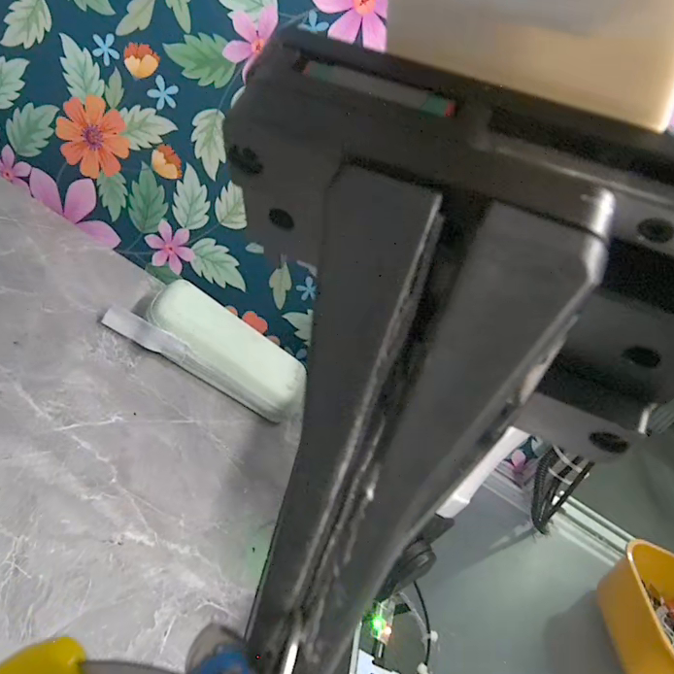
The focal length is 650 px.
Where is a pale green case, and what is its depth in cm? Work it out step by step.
Pixel: (216, 344)
Endpoints: (192, 374), (230, 309)
Apparent size = sqrt((230 - 192)^2 + (374 - 309)^2) = 75 px
Physical size ≈ 7.3 cm
Distance from the camera = focal length * physical size / apparent size = 650 * 7.3 / 75 = 63.3 cm
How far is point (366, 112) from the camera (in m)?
0.119
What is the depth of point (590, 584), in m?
0.713
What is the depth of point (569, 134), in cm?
11.4
